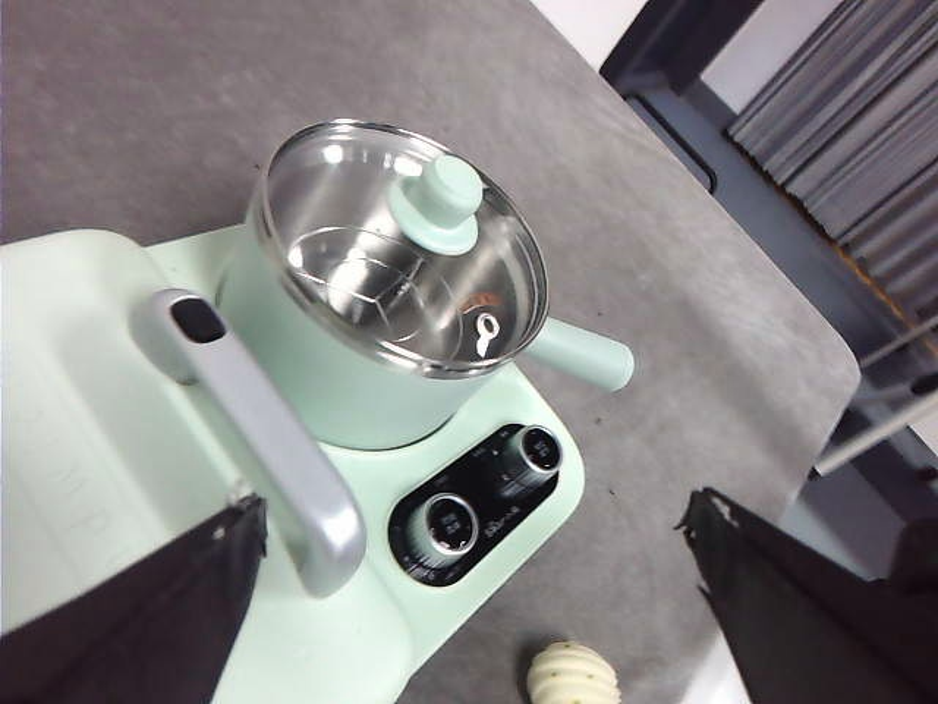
A gripper closing on the matt mint-green plastic-looking knob needs an opening of about 4.3 centimetres.
